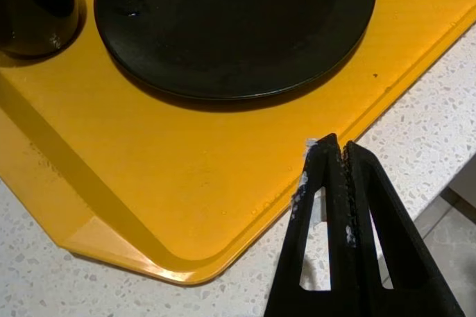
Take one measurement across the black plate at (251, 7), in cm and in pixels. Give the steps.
True size ≈ 19.6 cm
Endpoints: (95, 7), (372, 7)
Size in pixels = 372 − 95 = 277 px
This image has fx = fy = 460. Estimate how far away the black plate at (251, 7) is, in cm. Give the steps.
Distance from the camera = focal length × true size ÷ size in pixels = 460 × 19.6 ÷ 277 = 32.5 cm
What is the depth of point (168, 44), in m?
0.32
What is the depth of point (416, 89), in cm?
31.2
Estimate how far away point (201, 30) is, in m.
0.32
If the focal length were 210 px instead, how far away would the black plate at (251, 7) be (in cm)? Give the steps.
Distance from the camera = focal length × true size ÷ size in pixels = 210 × 19.6 ÷ 277 = 14.9 cm
